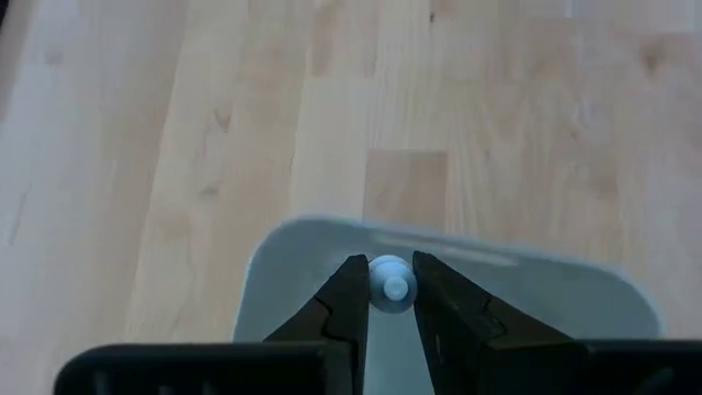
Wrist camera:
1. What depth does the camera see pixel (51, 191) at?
0.22 m or so.
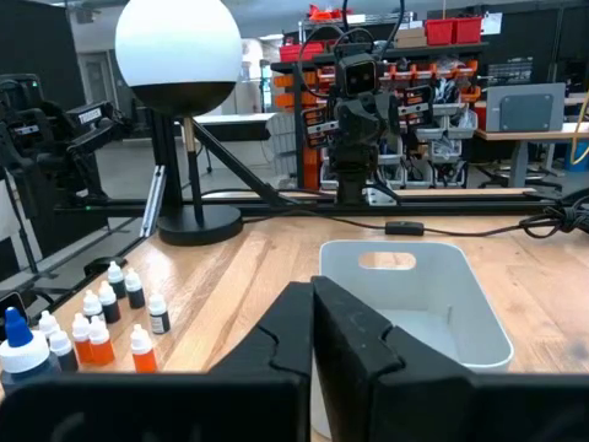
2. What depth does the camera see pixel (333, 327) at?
0.08 m or so.
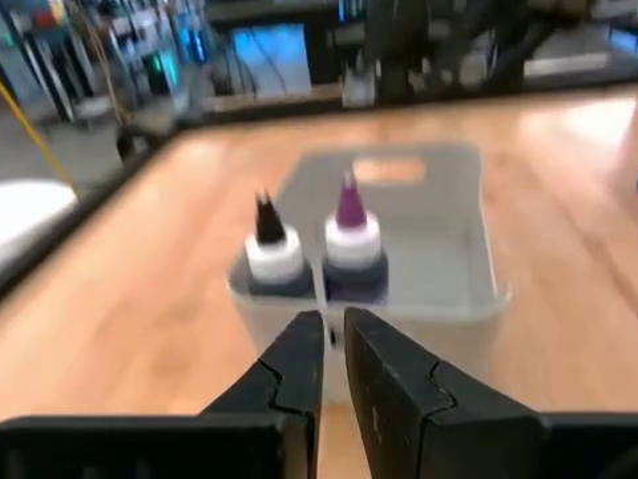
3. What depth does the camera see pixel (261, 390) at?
0.06 m or so.
